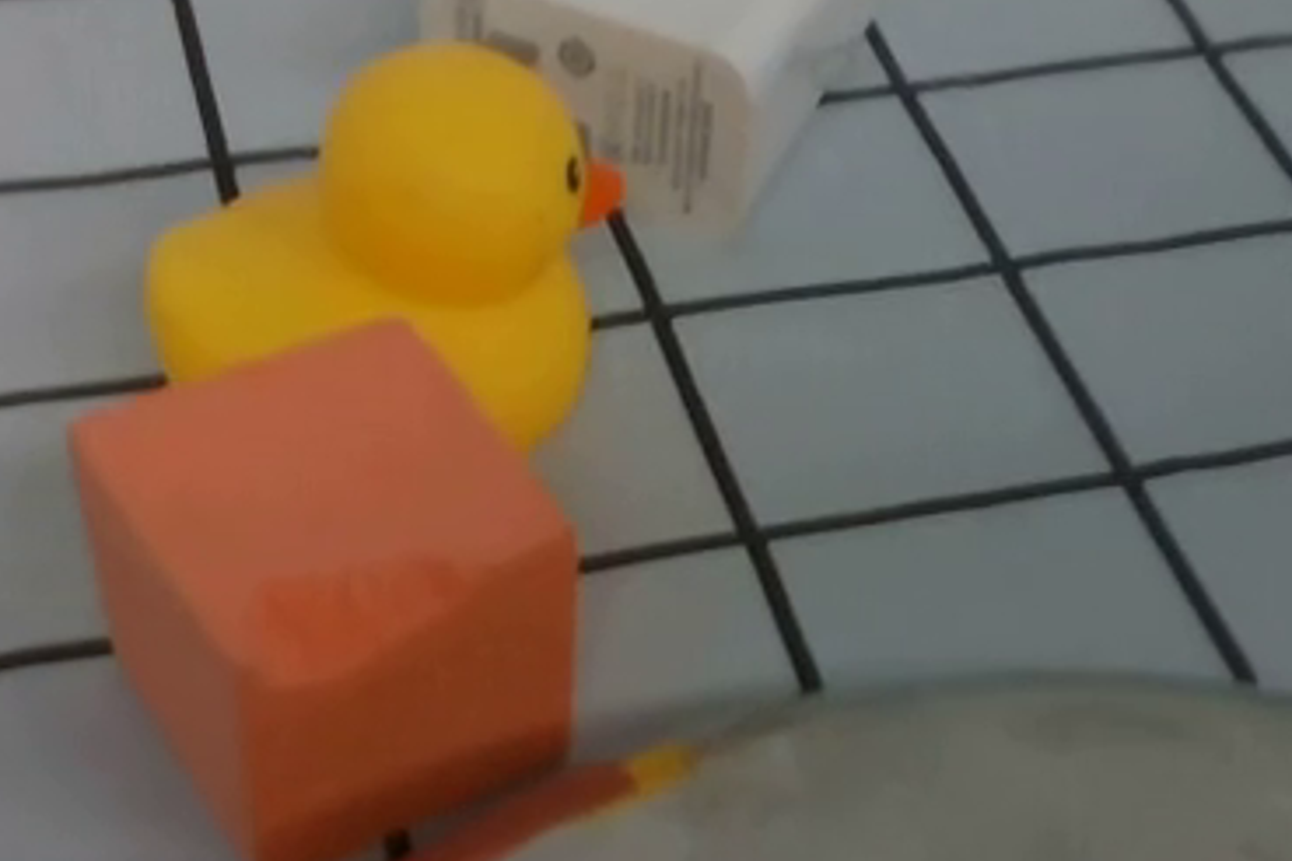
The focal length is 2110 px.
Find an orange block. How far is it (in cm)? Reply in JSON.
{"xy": [337, 561], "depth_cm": 21.9}
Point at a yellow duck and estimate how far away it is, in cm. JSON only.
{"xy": [446, 201], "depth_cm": 26.5}
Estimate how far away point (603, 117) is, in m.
0.315
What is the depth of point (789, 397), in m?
0.302
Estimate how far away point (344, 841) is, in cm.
23.5
